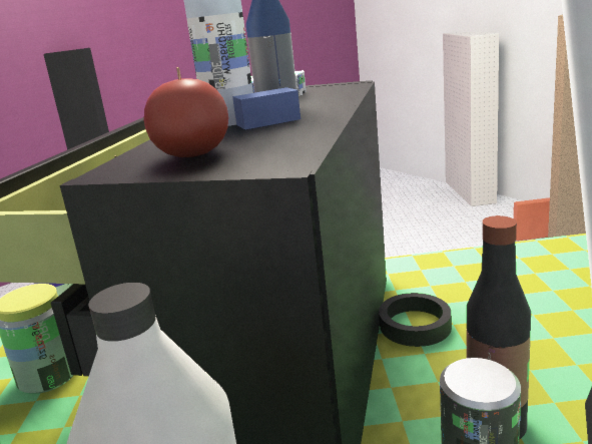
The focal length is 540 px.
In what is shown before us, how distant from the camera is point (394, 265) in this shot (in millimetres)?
944

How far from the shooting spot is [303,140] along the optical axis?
48.0 centimetres

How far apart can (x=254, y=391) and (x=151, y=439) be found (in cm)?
20.1

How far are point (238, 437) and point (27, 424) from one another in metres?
0.334

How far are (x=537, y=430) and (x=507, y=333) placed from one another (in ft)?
0.447

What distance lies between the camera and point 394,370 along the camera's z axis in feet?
2.247

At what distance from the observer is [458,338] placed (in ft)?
2.400

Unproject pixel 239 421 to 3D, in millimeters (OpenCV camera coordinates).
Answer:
(-49, 172, 477)

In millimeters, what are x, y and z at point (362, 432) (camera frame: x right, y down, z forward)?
(71, 224, 590)

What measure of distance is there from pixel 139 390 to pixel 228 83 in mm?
376

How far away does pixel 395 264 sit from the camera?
0.947 m

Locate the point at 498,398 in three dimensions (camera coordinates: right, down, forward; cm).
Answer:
(16.4, 14.3, 44.8)

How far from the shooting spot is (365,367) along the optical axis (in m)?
0.623

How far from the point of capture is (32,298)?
70.0 centimetres

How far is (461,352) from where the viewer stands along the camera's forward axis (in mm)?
703

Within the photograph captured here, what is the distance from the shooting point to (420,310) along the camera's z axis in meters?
0.800
